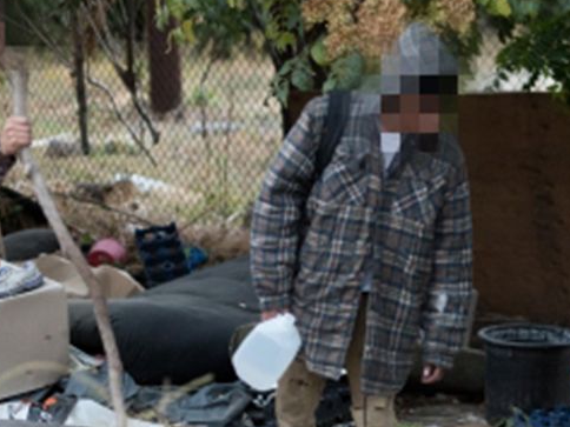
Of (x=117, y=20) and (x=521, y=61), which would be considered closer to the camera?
(x=521, y=61)

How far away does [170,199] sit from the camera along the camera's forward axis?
12827mm

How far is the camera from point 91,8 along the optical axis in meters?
12.5

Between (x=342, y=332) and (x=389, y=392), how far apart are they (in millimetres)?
297

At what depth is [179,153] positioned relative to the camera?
44.5 ft

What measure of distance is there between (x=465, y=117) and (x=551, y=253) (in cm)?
99

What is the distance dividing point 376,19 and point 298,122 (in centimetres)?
151

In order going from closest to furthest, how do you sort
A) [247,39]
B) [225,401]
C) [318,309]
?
[318,309] < [225,401] < [247,39]

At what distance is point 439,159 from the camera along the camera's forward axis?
5601 millimetres

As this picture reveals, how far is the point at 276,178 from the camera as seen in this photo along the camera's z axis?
560cm

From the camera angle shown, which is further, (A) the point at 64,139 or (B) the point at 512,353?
(A) the point at 64,139

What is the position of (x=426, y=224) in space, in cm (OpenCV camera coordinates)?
(48, 4, 558)

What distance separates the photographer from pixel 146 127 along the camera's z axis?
14.2 m

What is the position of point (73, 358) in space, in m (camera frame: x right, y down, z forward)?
(-1.06, 0.73, 8.16)

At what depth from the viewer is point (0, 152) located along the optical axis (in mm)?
4978

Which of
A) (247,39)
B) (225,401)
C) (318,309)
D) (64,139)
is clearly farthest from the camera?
(64,139)

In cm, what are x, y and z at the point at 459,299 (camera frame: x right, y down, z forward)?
(61, 30, 566)

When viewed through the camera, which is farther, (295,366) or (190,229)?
(190,229)

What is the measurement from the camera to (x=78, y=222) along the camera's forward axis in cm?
1144

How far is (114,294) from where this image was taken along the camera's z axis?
9.29 metres

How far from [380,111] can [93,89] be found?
9.57m

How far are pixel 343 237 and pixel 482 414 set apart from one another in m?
2.83

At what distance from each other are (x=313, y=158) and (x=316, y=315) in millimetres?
543
